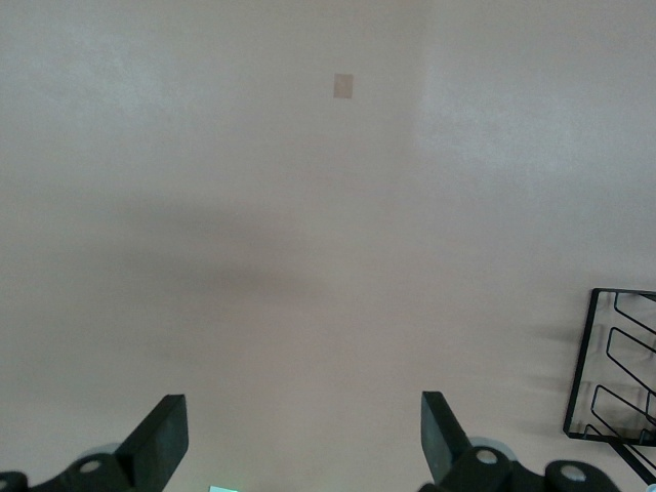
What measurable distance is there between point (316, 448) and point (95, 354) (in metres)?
0.367

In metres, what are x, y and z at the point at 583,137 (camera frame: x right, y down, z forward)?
(0.318, -0.142, 0.496)

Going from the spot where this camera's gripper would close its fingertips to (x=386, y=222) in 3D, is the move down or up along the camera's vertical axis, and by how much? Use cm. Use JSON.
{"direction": "up", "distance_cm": 9.9}

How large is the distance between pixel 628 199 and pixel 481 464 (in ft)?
1.799

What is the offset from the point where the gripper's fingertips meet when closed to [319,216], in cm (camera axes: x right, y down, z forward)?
(-0.6, -10.8, 37.3)

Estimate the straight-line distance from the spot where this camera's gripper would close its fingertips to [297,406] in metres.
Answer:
0.469

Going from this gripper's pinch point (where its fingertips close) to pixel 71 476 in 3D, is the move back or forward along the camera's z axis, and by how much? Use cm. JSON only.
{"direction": "back", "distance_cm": 6.4}

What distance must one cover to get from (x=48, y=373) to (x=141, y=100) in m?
0.443

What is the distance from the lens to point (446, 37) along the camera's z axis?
1.581 ft

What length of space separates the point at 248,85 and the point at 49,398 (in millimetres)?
571

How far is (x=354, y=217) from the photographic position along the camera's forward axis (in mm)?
535

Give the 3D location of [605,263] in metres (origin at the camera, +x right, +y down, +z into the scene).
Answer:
(0.367, 0.018, 0.527)

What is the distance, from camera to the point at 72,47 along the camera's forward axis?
1.681 ft

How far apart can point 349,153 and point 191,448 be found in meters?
0.515

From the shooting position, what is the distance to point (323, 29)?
1.603ft

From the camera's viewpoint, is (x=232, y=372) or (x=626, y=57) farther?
(x=232, y=372)

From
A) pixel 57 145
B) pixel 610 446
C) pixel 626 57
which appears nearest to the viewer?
pixel 626 57

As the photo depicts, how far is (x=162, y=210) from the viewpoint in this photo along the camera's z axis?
54.9 centimetres

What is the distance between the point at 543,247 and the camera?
52.8 cm

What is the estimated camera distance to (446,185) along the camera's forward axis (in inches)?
20.42

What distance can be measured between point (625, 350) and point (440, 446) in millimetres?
577

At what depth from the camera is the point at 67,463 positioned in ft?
2.117

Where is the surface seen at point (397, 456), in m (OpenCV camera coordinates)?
(0.101, 0.316, 0.606)

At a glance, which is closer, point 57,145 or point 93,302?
point 57,145

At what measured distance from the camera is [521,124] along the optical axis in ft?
1.633

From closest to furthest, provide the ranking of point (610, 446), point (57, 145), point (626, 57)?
point (626, 57) < point (57, 145) < point (610, 446)
